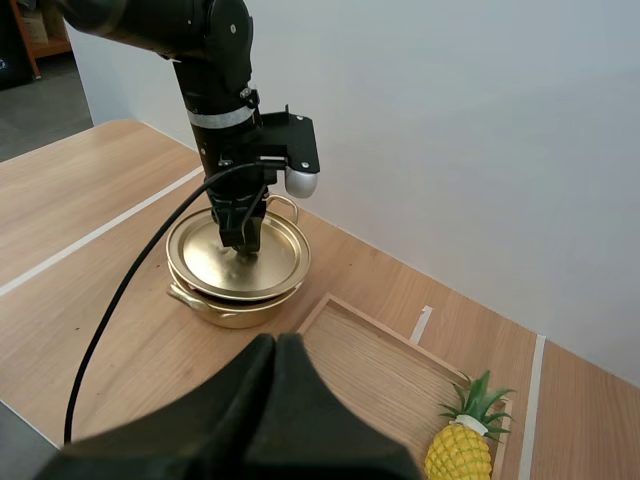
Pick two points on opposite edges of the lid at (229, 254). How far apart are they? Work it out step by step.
True size ≈ 16.8 cm
Edges: (167, 253), (309, 257)
Apparent size = √((309 - 167)² + (257 - 253)²) = 142 px
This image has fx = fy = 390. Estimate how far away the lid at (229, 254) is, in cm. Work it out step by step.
Depth = focal length × true size / apparent size = 390 × 16.8 / 142 = 46.1 cm
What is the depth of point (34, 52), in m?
1.96
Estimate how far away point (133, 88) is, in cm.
70.0
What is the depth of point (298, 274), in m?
0.46
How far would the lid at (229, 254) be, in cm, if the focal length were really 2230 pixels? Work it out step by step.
Depth = focal length × true size / apparent size = 2230 × 16.8 / 142 = 263.8 cm
